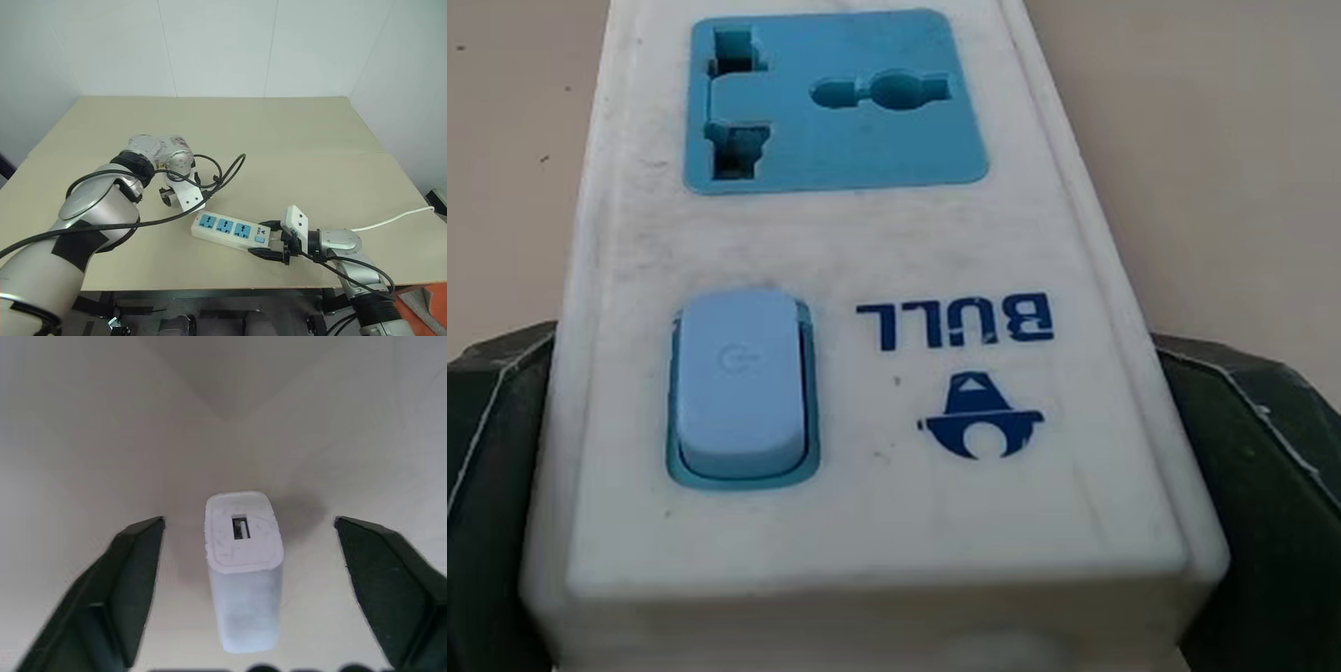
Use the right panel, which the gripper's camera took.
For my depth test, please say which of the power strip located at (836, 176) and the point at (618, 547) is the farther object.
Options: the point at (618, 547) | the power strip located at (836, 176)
the power strip located at (836, 176)
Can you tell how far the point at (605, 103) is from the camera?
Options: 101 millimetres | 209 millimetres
101 millimetres
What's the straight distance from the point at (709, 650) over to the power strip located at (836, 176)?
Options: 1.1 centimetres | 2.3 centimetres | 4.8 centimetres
4.8 centimetres
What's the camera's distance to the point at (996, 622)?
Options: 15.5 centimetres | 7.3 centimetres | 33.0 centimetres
7.3 centimetres
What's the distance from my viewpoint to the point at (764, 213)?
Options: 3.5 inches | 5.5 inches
3.5 inches
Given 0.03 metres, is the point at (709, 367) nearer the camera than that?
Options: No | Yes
No
